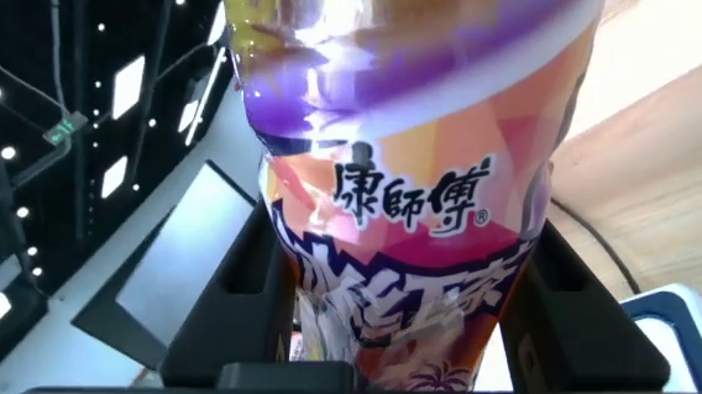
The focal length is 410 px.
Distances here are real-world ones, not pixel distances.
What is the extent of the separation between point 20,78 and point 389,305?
3420 millimetres

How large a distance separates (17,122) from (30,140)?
18.8 centimetres

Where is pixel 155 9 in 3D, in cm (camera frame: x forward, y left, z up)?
(321.5, 156.4, 150.6)

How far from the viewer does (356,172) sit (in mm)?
65

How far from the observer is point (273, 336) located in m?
0.08

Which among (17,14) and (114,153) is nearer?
(17,14)

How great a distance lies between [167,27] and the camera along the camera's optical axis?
3445 millimetres

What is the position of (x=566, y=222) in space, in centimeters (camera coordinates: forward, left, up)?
(42.7, -23.1, -2.7)

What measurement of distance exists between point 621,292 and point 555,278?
302 mm

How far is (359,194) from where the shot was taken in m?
0.07

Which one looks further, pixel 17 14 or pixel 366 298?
pixel 17 14

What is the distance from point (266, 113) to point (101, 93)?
12.564 ft

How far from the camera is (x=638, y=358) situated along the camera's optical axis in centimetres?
6.6

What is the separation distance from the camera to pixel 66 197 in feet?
11.65

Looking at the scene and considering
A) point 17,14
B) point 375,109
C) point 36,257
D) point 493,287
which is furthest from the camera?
point 36,257

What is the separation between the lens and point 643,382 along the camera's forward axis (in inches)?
2.51

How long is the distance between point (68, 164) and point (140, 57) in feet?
3.49

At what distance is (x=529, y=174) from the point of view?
68 mm

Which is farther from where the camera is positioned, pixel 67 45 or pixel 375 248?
pixel 67 45

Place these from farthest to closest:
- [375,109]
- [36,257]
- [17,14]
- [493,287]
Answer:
1. [36,257]
2. [17,14]
3. [493,287]
4. [375,109]

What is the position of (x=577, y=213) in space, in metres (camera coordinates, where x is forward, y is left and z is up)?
(0.421, -0.240, -0.017)

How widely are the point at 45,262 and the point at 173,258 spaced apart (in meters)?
3.88

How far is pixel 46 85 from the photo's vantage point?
110.64 inches
